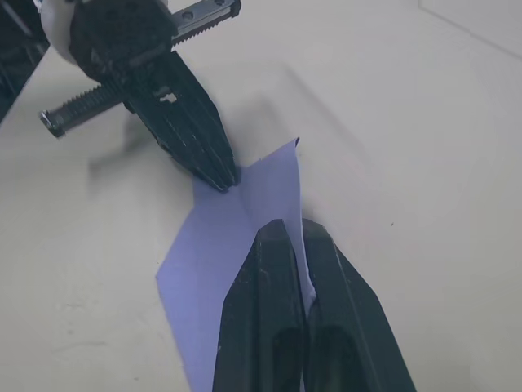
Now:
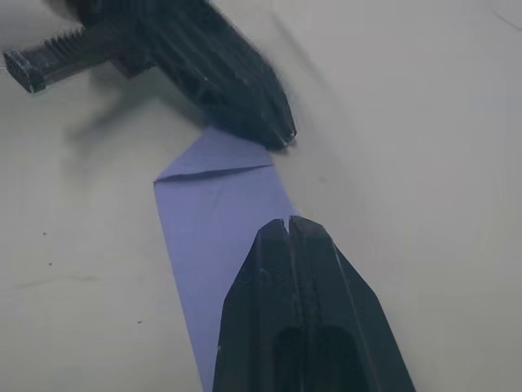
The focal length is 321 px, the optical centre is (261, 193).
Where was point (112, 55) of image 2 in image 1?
moved
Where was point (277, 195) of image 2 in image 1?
hidden
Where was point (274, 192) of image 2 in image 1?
hidden
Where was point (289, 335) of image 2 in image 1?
on the gripper
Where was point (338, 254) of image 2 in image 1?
on the gripper
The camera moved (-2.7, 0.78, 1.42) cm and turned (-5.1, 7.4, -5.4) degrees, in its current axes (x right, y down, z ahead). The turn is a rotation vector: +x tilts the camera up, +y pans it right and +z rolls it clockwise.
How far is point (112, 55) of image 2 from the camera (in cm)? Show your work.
Same point in image 1: it moved, so can't triangulate
Depth by eye ≈ 12.5 cm
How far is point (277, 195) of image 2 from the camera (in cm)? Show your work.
Same point in image 1: hidden, so can't triangulate
Depth by eye ≈ 12.4 cm
